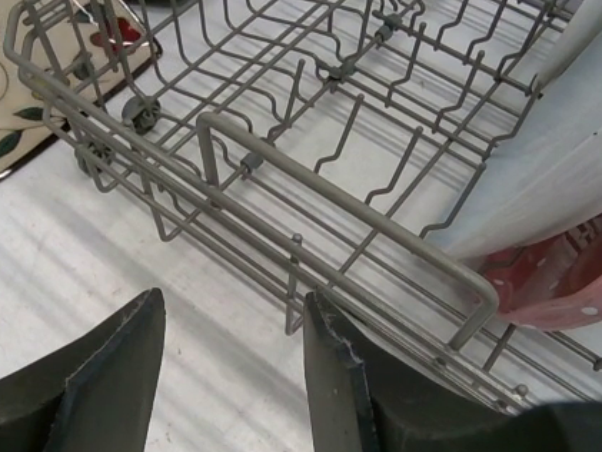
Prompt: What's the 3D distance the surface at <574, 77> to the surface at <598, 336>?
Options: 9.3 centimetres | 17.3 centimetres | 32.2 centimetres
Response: 17.3 centimetres

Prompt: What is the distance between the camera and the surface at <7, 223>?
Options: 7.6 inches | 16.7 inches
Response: 16.7 inches

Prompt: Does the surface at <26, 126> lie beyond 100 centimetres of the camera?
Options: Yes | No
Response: No

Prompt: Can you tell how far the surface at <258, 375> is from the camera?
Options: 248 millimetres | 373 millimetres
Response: 373 millimetres

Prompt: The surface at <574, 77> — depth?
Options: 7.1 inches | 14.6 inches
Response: 14.6 inches

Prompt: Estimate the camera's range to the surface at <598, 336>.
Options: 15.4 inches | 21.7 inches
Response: 15.4 inches

